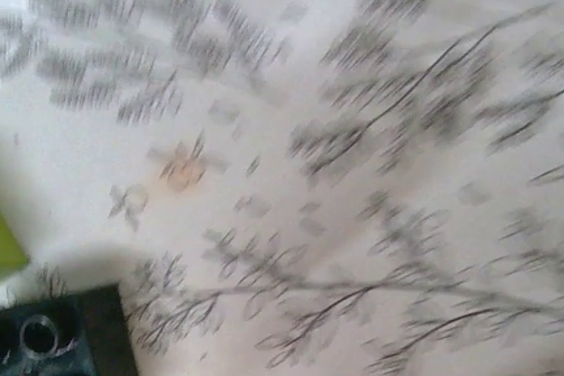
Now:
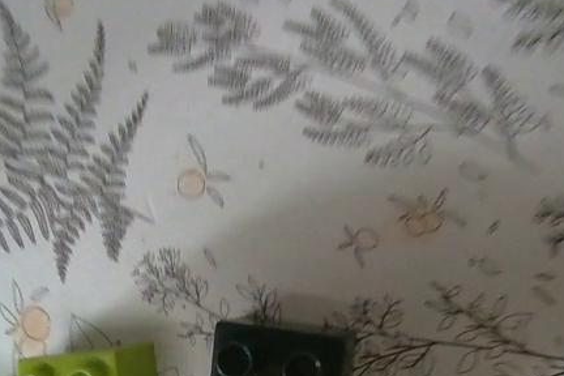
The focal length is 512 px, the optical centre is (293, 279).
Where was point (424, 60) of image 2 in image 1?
[157, 0]
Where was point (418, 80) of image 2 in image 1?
[154, 23]
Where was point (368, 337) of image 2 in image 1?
[156, 300]
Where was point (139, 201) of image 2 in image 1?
out of view
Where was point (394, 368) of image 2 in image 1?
[187, 326]
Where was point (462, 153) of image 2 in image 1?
[210, 94]
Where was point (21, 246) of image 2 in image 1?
out of view
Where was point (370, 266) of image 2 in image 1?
[143, 227]
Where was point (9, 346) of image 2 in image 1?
out of view
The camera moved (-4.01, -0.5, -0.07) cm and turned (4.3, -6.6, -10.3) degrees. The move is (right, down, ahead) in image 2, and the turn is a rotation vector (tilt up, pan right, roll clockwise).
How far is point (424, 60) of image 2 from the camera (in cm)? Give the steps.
Match in image 1: (157, 0)
Lens distortion: small
Without the rotation = (157, 0) rotated by (-4.3, 6.6, 10.3) degrees = (268, 39)
Parallax in x = 268 − 424 = -156 px
Pixels from centre = 268 − 293 = -25 px
Depth = (focal length × move right − pixels from centre × move ahead) ÷ parallax = (512 × (-4.01) − (-25) × (-0.07)) ÷ (-156) = (-2053.12 − 1.75) ÷ (-156) = -2054.87 ÷ (-156) = 13.2 cm
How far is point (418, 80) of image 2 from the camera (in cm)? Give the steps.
Match in image 1: (154, 23)
Lens distortion: small
Without the rotation = (154, 23) rotated by (-4.3, 6.6, 10.3) degrees = (261, 59)
Parallax in x = 261 − 418 = -157 px
Pixels from centre = 261 − 293 = -32 px
Depth = (focal length × move right − pixels from centre × move ahead) ÷ parallax = (512 × (-4.01) − (-32) × (-0.07)) ÷ (-157) = (-2053.12 − 2.24) ÷ (-157) = -2055.36 ÷ (-157) = 13.1 cm
